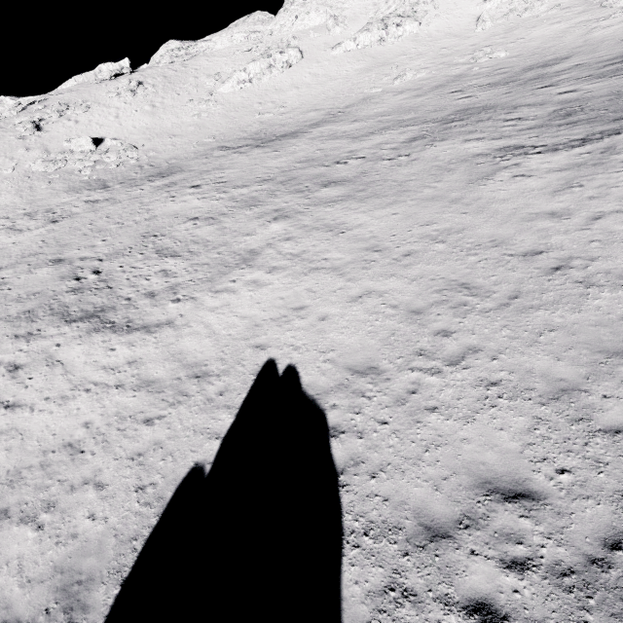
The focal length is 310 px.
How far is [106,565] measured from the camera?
7020mm

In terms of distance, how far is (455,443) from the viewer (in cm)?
682

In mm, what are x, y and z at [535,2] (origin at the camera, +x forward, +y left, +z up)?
(35312, -25436, 35037)

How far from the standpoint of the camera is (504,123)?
17734 millimetres

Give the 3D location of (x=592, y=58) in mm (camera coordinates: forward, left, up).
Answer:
(24094, -21722, 19539)

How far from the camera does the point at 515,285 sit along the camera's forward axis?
9305mm

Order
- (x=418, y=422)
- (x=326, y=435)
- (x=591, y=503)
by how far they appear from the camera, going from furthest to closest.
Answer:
1. (x=326, y=435)
2. (x=418, y=422)
3. (x=591, y=503)

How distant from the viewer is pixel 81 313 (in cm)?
1448

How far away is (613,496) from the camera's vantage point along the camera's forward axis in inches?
211

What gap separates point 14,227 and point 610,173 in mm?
37181

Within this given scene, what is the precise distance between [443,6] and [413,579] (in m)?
58.9

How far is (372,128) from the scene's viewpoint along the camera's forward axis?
79.8ft

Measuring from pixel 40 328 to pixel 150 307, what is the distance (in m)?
5.20

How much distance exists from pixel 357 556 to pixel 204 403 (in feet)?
19.7

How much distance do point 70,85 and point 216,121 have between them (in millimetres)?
31432

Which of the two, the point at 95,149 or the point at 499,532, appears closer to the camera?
the point at 499,532

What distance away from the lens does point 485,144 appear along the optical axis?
16344mm

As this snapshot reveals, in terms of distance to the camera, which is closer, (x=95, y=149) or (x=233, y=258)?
(x=233, y=258)

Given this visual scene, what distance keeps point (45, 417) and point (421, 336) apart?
1274 centimetres

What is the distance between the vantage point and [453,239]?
38.6ft

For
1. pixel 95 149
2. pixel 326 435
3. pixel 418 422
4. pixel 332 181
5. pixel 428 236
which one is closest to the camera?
pixel 418 422

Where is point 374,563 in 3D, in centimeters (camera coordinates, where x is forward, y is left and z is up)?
(579, -117, -468)

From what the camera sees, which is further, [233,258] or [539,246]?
[233,258]
